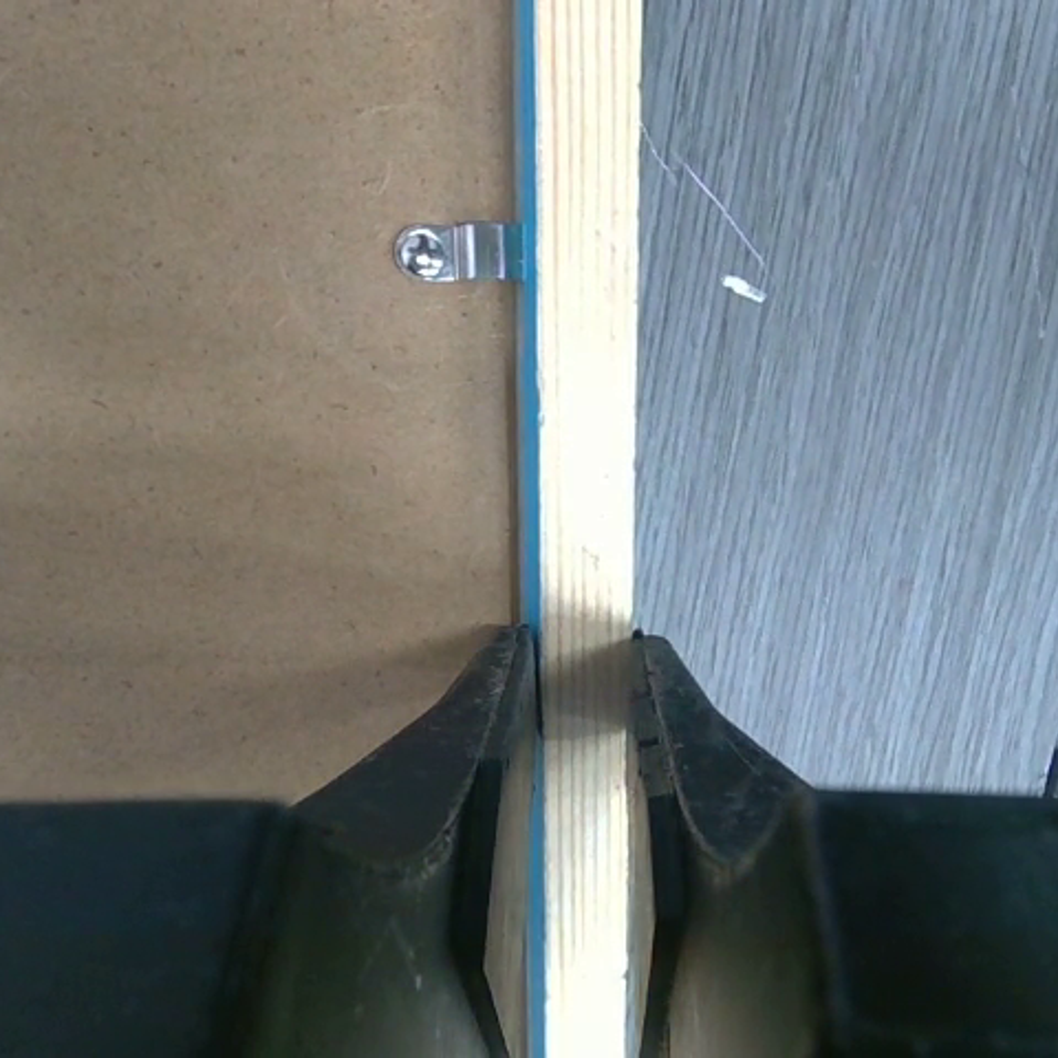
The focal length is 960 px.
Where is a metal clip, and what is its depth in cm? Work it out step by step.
Pixel: (463, 252)
Edges: (395, 252), (521, 252)
Size in the image = 521 − 395 = 126 px
Actual size ≈ 1.8 cm
Distance = focal length × actual size ÷ size in the image = 960 × 1.8 ÷ 126 = 13.7 cm
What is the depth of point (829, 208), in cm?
16.3
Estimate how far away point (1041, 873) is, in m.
0.033
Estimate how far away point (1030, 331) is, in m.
0.182
